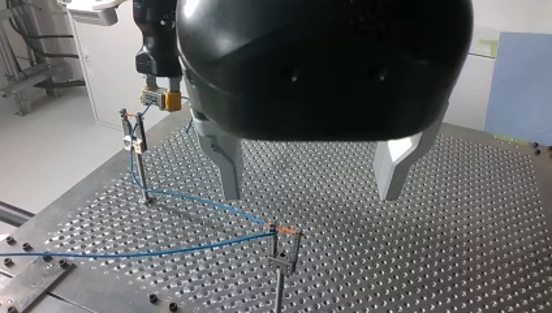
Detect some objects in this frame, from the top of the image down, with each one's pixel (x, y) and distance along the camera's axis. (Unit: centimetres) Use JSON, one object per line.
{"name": "white cabinet", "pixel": [107, 54], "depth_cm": 179.3}
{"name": "white cabinet", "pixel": [469, 98], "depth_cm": 129.7}
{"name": "blue panel", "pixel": [520, 104], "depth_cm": 110.2}

